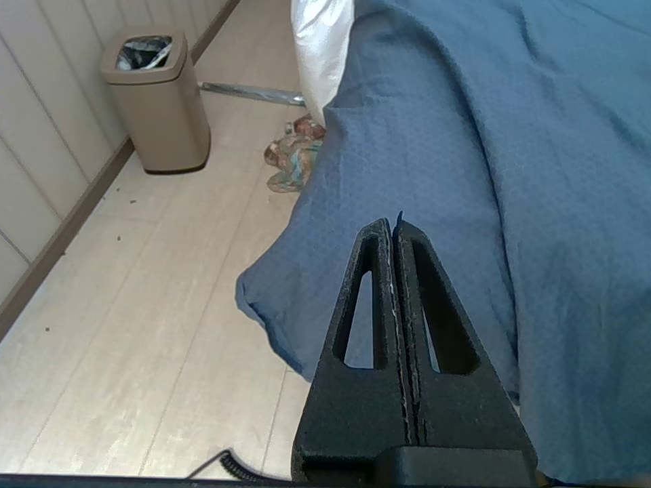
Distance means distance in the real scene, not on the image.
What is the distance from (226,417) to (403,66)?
75.4 cm

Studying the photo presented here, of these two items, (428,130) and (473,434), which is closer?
(473,434)

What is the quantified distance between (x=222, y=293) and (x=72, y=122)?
53.3 centimetres

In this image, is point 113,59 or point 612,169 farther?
point 113,59

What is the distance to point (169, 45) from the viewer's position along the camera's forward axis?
1090mm

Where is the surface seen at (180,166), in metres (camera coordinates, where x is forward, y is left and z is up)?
(1.258, 0.404, 0.217)

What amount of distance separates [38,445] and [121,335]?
248 millimetres

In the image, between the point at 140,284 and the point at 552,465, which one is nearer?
the point at 552,465

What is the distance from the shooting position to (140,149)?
1.196m

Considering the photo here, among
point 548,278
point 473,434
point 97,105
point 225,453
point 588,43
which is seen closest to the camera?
point 473,434

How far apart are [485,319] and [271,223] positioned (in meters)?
0.907

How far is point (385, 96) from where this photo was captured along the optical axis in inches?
15.46

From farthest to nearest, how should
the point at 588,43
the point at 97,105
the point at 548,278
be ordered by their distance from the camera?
the point at 97,105 → the point at 588,43 → the point at 548,278

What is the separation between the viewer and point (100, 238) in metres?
1.181

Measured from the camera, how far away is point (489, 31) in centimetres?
44.0

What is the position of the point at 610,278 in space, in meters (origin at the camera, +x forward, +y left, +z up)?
(0.299, -0.201, -0.024)

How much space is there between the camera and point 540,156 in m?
0.328

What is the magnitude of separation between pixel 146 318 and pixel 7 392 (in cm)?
29.2

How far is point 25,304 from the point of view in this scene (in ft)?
3.482

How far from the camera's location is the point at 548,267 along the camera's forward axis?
12.03 inches

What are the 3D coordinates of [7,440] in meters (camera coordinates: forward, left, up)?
(0.882, 0.614, -0.381)

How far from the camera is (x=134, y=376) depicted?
95.1cm

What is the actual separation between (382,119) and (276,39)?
5.014ft
